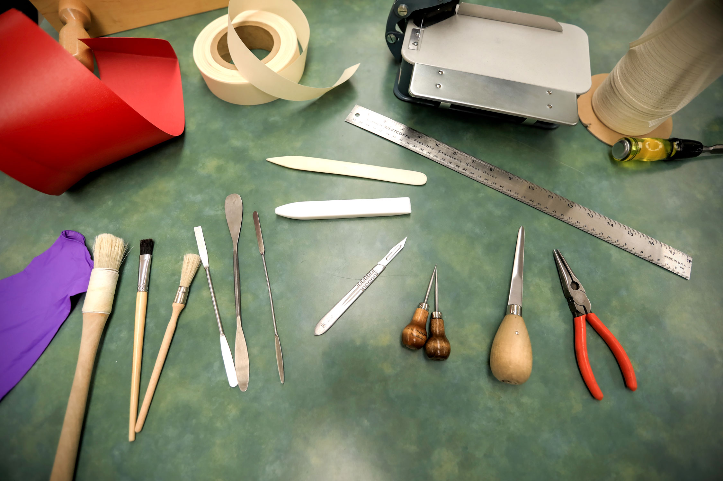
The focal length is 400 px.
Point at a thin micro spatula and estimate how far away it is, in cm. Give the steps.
Location: (271, 299)
Edges: (255, 212), (282, 383)
Size in the image = sqrt((282 - 255)^2 + (383 - 212)^2) = 173 px
Physical size: about 18.6 cm
Depth = focal length * physical size / size in the image = 400 * 18.6 / 173 = 43.0 cm
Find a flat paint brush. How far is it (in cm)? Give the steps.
Location: (139, 330)
Edges: (131, 440), (147, 239)
Size in the image = sqrt((147 - 131)^2 + (440 - 239)^2) = 202 px
Physical size: about 22.2 cm
Depth = focal length * physical size / size in the image = 400 * 22.2 / 202 = 44.0 cm
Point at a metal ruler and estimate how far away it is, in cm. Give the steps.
Location: (525, 192)
Edges: (349, 113), (690, 267)
Size in the image = sqrt((690 - 349)^2 + (267 - 113)^2) = 374 px
Physical size: about 48.3 cm
Depth = focal length * physical size / size in the image = 400 * 48.3 / 374 = 51.7 cm
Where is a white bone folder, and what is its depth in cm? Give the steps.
Location: (350, 168)
Edges: (267, 158), (425, 178)
Size in the image = sqrt((425 - 267)^2 + (178 - 158)^2) = 159 px
Physical size: about 20.5 cm
Depth = focal length * physical size / size in the image = 400 * 20.5 / 159 = 51.6 cm
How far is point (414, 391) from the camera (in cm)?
43.0
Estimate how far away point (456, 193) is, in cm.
51.5
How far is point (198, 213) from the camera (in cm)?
50.0
